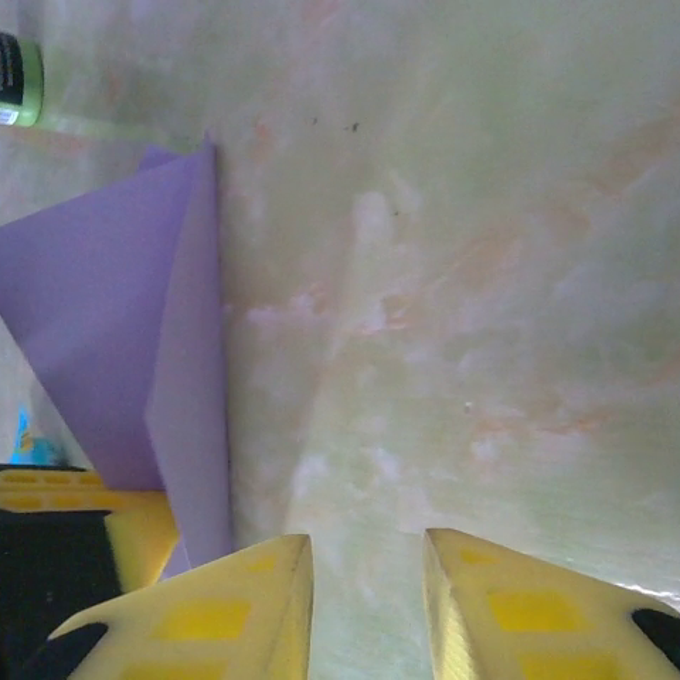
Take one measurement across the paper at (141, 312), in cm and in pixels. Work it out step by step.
Actual size ≈ 12.0 cm
Opposite edges: (85, 195), (229, 497)
Apparent size = √((229 - 85)² + (497 - 195)²) = 335 px
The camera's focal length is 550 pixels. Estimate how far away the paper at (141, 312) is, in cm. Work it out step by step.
Distance from the camera = focal length × actual size / apparent size = 550 × 12.0 / 335 = 19.7 cm
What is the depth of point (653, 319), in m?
0.100
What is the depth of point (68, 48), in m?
0.287
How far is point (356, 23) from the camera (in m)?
0.145
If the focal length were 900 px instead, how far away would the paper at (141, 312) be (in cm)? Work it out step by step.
Distance from the camera = focal length × actual size / apparent size = 900 × 12.0 / 335 = 32.2 cm
